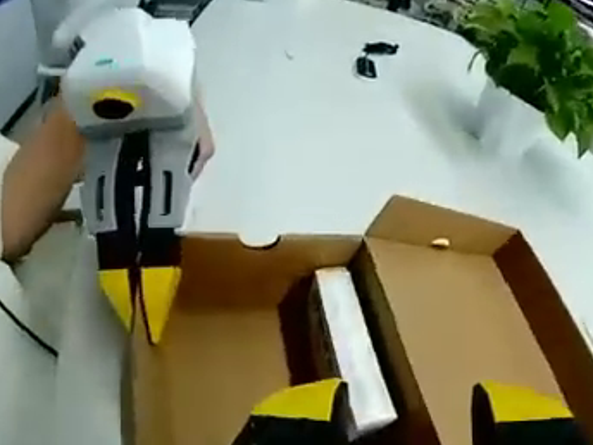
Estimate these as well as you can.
Q1. Range to the point at x=562, y=19? Answer in a sentence.
A1. The point at x=562, y=19 sits about 415 mm away.

Q2. Please report the distance between the lens and the point at x=271, y=330. Tell me briefly.
A2. Approximately 297 mm.

Q3. From where this photo was taken, how far away is the white table near x=318, y=128? Tell me briefly.
A3. 539 mm.

Q4. Estimate how far from the lens the point at x=205, y=264 is. Tell me briefly.
A4. Close to 259 mm.

Q5. Say the depth of the point at x=418, y=369. Answer in a sentence.
A5. That's 196 mm.

Q6. Of the point at x=497, y=275 and the point at x=402, y=42, is the latter farther from the camera? Answer yes or no.
A6. yes

Q7. Give the depth of the point at x=343, y=254 relative to the camera. Answer in a sentence.
A7. That's 270 mm.

